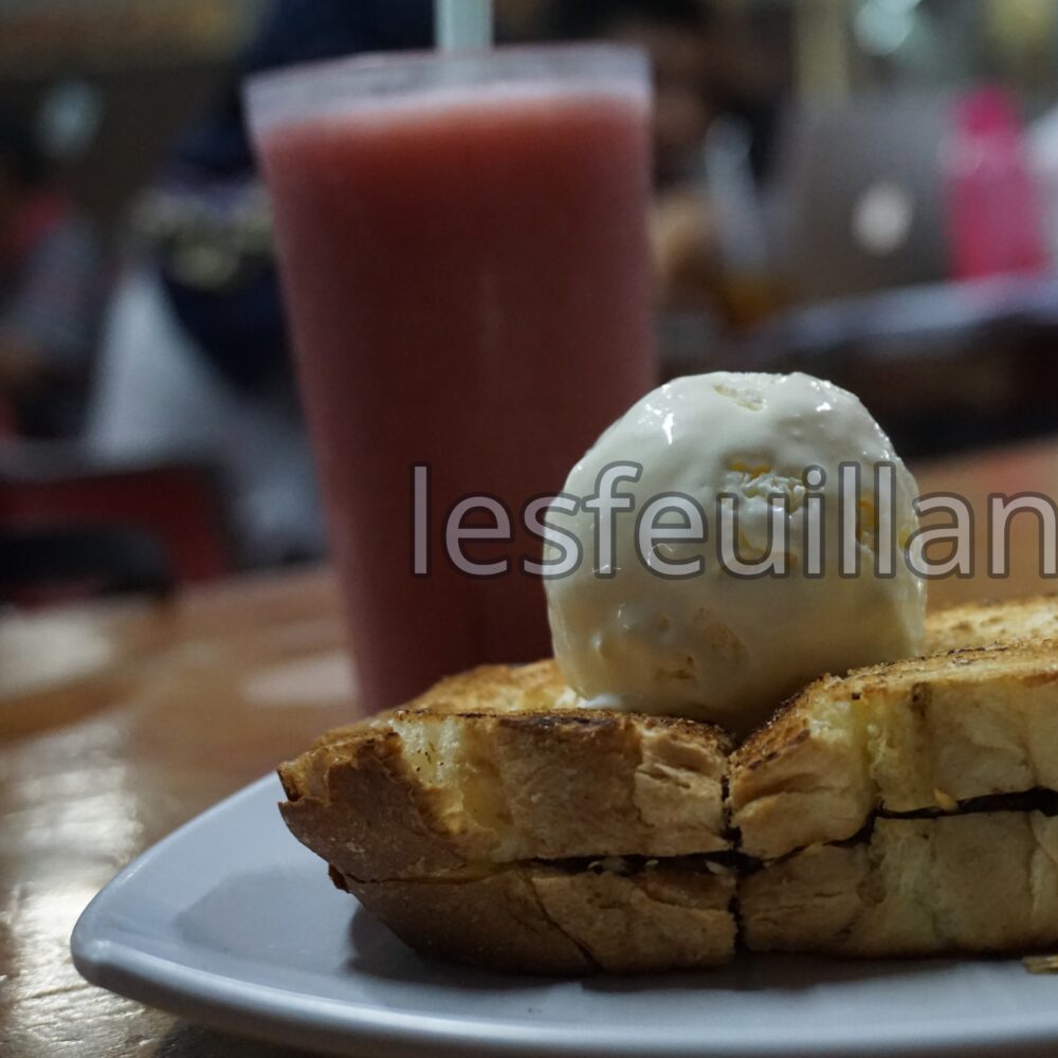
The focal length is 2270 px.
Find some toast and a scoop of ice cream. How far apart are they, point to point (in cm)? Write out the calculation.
Toast: pixel (974, 785), depth: about 26.3 cm
Scoop of ice cream: pixel (743, 513), depth: about 28.7 cm
Gap in the image plane: about 4.2 cm
Depth gap = 28.7 - 26.3 = 2.4 cm
Total distance = sqrt(gap in the image plane^2 + depth gap^2) = sqrt(4.2^2 + 2.4^2) = 4.8 cm
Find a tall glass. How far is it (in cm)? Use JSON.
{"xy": [457, 321], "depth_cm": 37.6}
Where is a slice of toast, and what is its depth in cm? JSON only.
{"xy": [505, 782], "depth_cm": 26.7}
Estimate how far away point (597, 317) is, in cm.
38.5
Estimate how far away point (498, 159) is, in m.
0.377
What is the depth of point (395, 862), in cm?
26.6
